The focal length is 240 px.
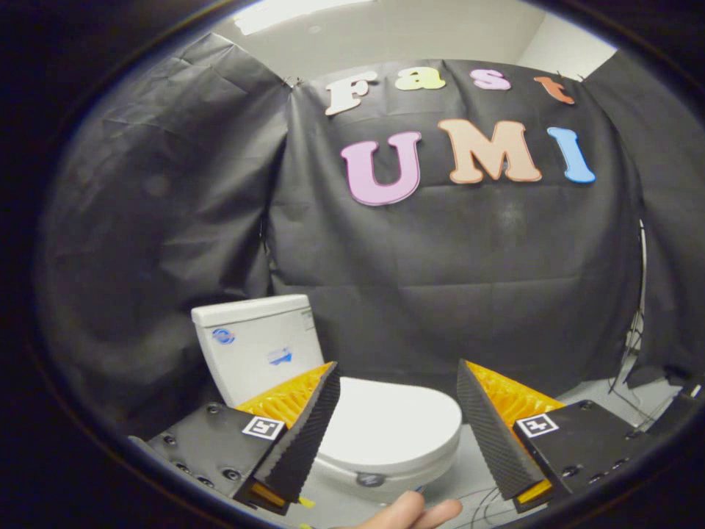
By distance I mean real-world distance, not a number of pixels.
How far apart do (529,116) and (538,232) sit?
555 millimetres

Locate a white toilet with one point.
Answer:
[339, 412]

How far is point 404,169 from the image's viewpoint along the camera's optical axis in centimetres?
73.6

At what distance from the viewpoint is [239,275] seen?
0.786 metres

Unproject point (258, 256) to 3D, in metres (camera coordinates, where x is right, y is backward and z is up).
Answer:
(-0.368, -0.883, 0.039)

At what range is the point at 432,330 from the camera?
709mm

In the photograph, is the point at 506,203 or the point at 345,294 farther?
the point at 345,294

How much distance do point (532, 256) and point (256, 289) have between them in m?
0.944

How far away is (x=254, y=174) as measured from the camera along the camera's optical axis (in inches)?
32.65

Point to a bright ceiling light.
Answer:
(295,11)

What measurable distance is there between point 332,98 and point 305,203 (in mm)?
612

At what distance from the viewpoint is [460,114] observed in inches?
25.58

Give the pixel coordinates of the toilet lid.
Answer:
(391, 426)

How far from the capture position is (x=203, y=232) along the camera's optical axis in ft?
2.211

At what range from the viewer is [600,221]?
1.554ft

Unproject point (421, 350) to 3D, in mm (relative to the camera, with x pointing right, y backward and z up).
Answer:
(219, -724, -326)

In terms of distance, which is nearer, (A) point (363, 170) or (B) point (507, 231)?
(B) point (507, 231)

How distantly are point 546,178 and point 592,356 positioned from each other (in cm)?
79.2

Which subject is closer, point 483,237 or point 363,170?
point 483,237

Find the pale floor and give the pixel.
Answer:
[475,470]

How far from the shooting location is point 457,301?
0.678 m
